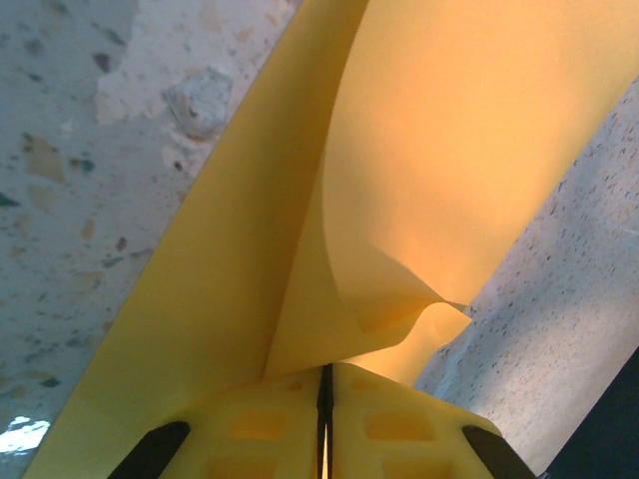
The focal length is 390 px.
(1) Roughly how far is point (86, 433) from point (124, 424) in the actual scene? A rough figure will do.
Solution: ~6 mm.
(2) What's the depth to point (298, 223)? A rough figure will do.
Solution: ~68 mm.
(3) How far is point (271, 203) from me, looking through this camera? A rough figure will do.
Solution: ~62 mm.
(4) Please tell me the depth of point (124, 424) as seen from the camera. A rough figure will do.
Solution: ~65 mm.
